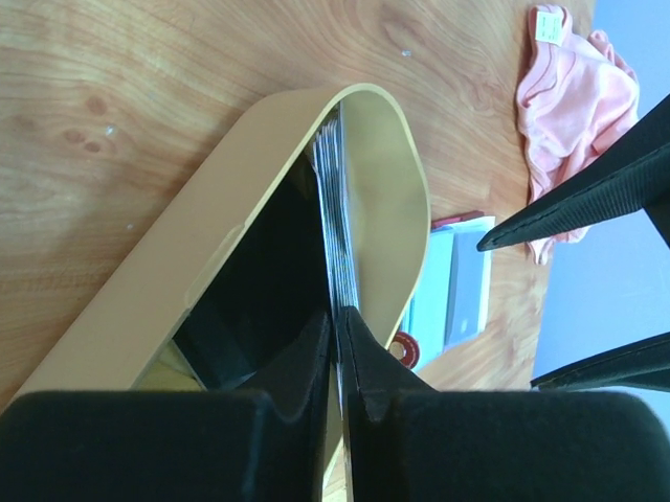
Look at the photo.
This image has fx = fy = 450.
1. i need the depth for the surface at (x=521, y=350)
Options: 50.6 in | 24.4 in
24.4 in
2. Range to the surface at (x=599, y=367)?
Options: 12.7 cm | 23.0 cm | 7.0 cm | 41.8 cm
12.7 cm
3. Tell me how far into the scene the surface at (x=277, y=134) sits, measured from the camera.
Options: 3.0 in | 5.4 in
5.4 in
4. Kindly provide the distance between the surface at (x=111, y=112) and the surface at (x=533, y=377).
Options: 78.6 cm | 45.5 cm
78.6 cm
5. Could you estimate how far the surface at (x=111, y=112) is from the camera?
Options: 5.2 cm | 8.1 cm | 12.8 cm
12.8 cm
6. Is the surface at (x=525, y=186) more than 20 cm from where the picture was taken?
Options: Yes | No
Yes
